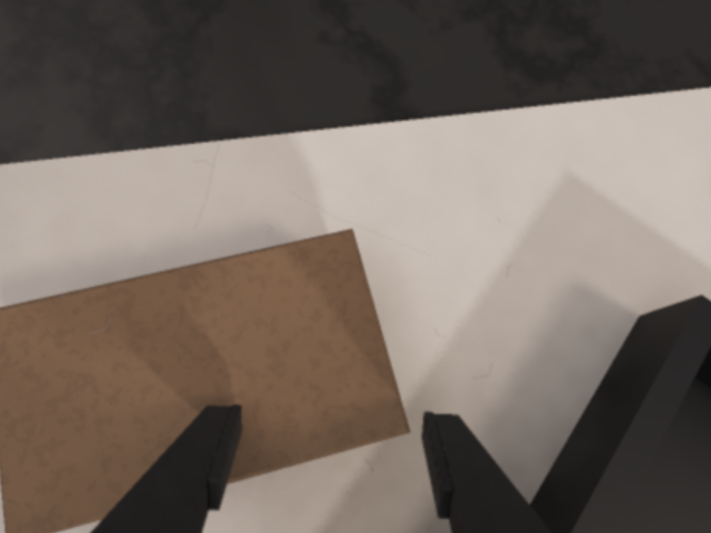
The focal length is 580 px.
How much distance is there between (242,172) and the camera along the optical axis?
0.15 meters

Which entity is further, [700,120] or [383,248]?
[700,120]

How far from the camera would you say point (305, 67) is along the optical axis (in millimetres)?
167

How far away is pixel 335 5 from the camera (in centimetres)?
17.4

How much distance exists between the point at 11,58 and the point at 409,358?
0.14 meters

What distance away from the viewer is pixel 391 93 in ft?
0.55

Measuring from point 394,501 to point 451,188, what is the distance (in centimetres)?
8.1

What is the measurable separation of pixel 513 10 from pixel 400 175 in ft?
0.23

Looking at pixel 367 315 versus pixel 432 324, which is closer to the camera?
pixel 367 315

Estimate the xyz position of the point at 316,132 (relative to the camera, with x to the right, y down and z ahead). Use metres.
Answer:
(-0.011, -0.037, 0.160)

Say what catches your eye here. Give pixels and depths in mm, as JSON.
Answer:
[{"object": "box", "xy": [178, 358], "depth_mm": 111}]

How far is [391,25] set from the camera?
17.4 centimetres

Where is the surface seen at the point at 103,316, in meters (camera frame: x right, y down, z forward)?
(-0.049, 0.010, 0.112)

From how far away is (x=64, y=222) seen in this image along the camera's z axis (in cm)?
14.6

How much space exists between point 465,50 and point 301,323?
105 mm

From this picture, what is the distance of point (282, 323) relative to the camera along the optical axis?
0.379 feet

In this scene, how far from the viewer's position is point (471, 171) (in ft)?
0.53

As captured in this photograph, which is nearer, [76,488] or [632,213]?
[76,488]
